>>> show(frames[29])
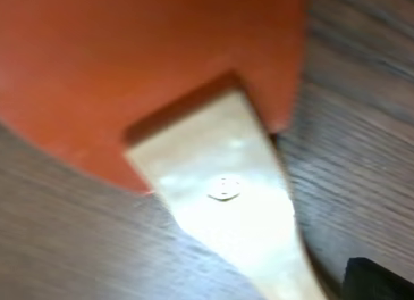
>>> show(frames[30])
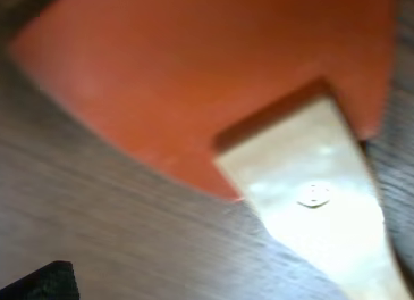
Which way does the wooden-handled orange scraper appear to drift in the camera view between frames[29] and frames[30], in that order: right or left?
right
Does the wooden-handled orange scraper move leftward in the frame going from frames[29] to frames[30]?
no
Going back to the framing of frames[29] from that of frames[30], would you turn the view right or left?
right
